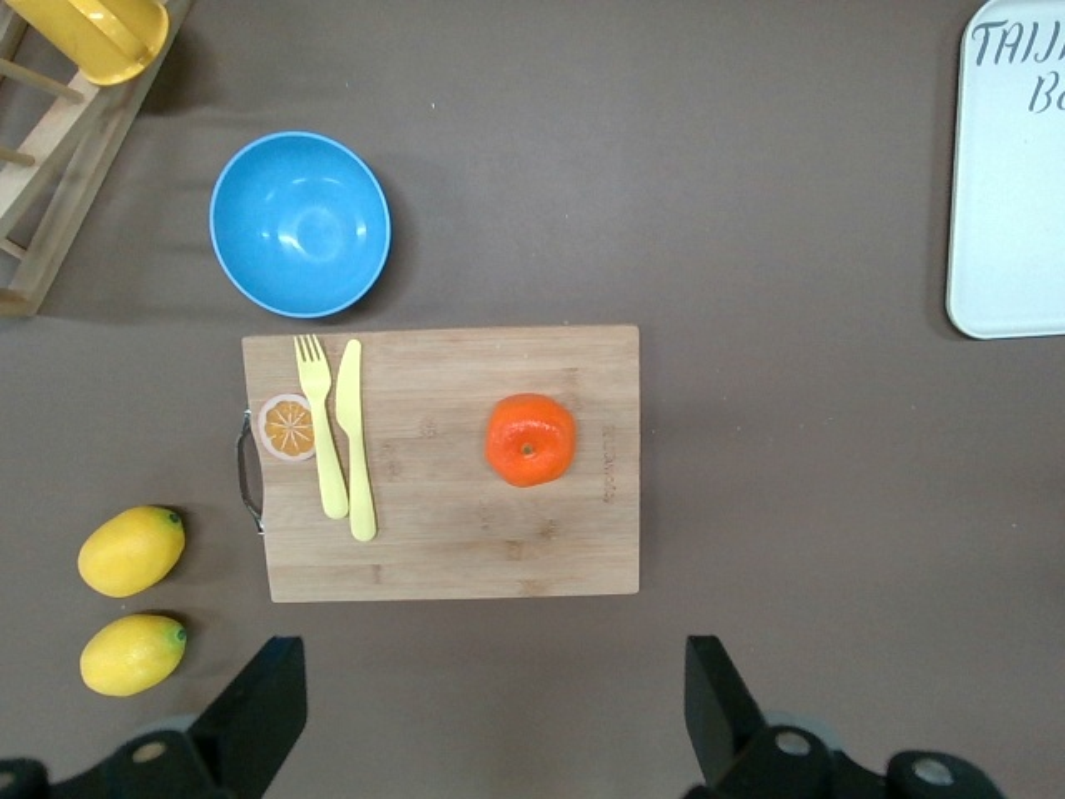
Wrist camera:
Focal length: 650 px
is the orange located at (530, 445) narrow enough for a gripper opening of 5cm?
No.
how far and which way, in camera directions (left/right, up/down, forward/back), is the orange located at (530, 445) from the wooden cutting board located at (463, 533)? (in centimetres) Count right and up and forward as positive.
[5.9, 8.1, -7.3]
